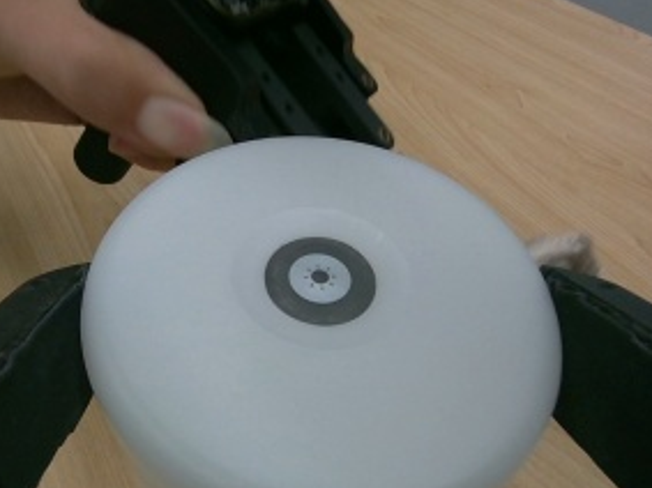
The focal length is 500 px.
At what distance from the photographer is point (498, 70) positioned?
1.304 feet

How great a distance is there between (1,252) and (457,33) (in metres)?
0.381

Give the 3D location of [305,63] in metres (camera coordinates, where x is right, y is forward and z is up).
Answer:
(-0.007, 0.158, 0.056)

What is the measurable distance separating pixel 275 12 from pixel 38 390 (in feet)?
0.395

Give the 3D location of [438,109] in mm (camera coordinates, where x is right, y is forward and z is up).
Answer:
(75, 352, 91)

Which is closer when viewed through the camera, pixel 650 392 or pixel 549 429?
pixel 650 392

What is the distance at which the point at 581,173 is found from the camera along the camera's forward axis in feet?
1.047

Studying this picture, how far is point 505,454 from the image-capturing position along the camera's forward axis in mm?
68

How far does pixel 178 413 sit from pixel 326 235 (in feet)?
0.118

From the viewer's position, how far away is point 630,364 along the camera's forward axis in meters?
0.074

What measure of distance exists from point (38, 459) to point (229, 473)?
1.12 inches

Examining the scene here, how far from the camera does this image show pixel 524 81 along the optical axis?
388 millimetres

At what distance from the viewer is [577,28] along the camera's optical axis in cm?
45.9

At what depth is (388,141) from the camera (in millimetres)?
164

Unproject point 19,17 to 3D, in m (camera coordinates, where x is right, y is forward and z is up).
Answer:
(-0.078, 0.119, 0.058)

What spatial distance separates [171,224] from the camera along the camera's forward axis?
82 millimetres

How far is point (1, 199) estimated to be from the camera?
25.2 centimetres

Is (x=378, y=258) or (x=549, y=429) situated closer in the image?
(x=378, y=258)

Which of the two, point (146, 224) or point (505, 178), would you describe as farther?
point (505, 178)

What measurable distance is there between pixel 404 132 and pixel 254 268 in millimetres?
271

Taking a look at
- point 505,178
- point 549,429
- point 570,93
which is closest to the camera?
point 549,429

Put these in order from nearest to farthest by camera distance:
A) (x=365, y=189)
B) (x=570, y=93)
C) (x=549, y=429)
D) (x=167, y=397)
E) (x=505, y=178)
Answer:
(x=167, y=397) → (x=365, y=189) → (x=549, y=429) → (x=505, y=178) → (x=570, y=93)

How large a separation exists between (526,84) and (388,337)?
14.39 inches
